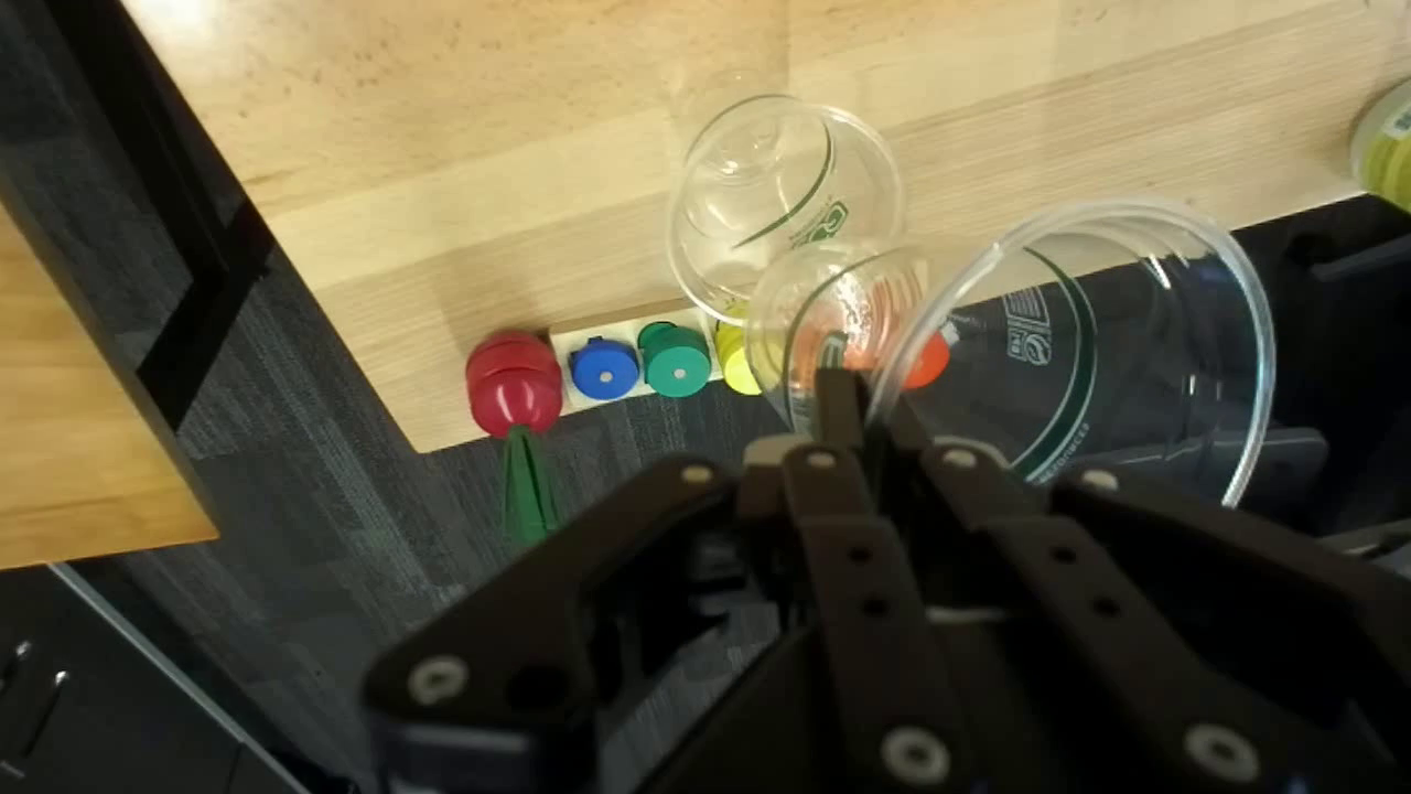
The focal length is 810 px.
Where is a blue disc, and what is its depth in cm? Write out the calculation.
Location: (604, 362)
Endpoints: (571, 368), (638, 368)
Size in the image = 638 − 571 = 67 px
True size ≈ 3.7 cm
Depth = focal length × true size / size in the image = 810 × 3.7 / 67 = 44.7 cm
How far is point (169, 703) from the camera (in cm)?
145.6
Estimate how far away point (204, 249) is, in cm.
83.6
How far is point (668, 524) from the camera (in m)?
0.110
